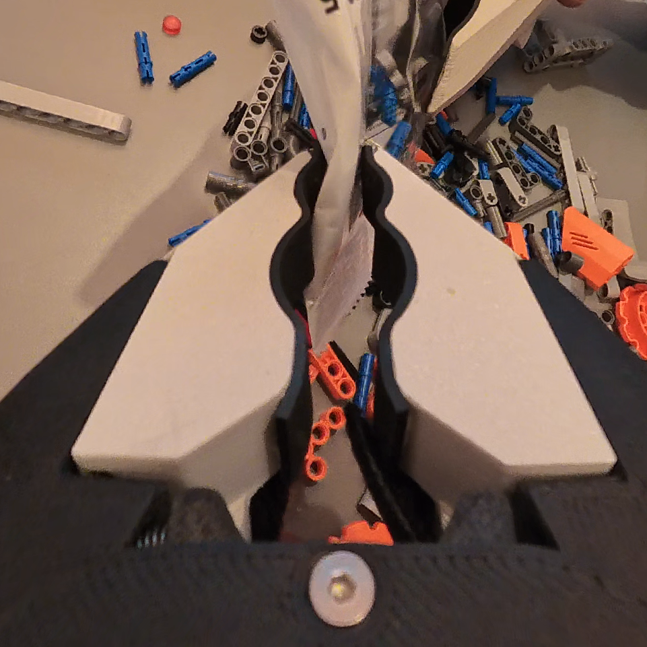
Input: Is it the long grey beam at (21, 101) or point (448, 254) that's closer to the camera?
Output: point (448, 254)
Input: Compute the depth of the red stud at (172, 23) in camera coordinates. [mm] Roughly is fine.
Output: 219
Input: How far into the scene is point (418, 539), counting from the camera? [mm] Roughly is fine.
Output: 207
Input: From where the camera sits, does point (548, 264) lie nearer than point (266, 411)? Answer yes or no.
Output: no
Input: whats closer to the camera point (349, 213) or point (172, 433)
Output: point (172, 433)
